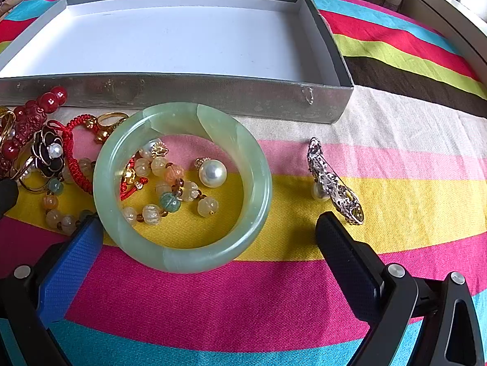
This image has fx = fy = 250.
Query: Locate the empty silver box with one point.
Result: [135, 92]
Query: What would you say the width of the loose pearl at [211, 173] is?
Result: 1.4 cm
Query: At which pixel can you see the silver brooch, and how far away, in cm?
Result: [334, 184], 11.1 cm
